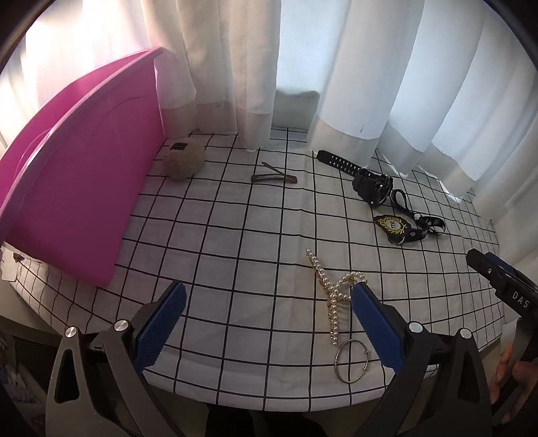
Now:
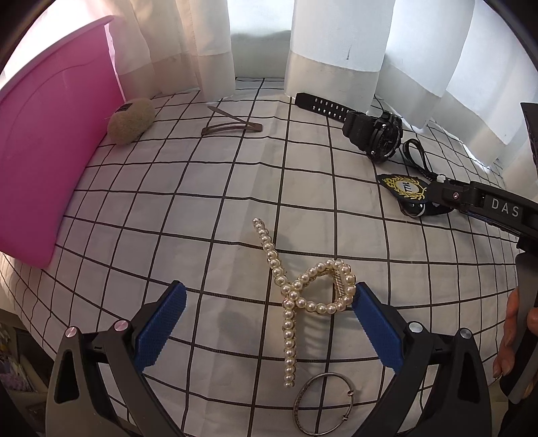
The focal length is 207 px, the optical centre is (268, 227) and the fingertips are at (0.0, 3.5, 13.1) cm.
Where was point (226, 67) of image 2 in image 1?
[267, 124]
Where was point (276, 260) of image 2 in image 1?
[324, 273]
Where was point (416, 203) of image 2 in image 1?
[398, 236]
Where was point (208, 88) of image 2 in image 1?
[251, 139]
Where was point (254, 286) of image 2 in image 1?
[308, 290]
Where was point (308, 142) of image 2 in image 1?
[329, 193]
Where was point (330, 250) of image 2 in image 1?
[347, 267]
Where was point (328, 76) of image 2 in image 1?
[345, 142]
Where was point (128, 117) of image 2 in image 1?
[186, 157]
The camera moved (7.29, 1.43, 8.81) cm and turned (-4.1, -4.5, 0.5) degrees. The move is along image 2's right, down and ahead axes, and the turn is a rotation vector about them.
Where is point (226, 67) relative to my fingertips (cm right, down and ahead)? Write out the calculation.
In image 1: (267, 124)
Lens distortion: too large to triangulate
Depth ≈ 19.4 cm
Right of the camera ≈ -5.2 cm
Down from the camera ≈ -19.8 cm
From the fingertips = (right, down, depth) − fingertips = (-5.2, -19.8, 19.4) − (0.0, 3.5, 13.1) = (-5.2, -23.3, 6.3) cm
Would closing now pinch that exact spot? no
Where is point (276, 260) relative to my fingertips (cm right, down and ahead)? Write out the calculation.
In image 1: (324, 273)
Lens distortion: too large to triangulate
Depth ≈ 13.3 cm
Right of the camera = (x − centre x) × depth ÷ focal length = (276 − 268) × 13.3 ÷ 207 = 0.5 cm
Down from the camera = (y − centre y) × depth ÷ focal length = (260 − 227) × 13.3 ÷ 207 = 2.1 cm
From the fingertips = (right, down, depth) − fingertips = (0.5, 2.1, 13.3) − (0.0, 3.5, 13.1) = (0.5, -1.4, 0.2) cm
Would closing now pinch that exact spot? maybe
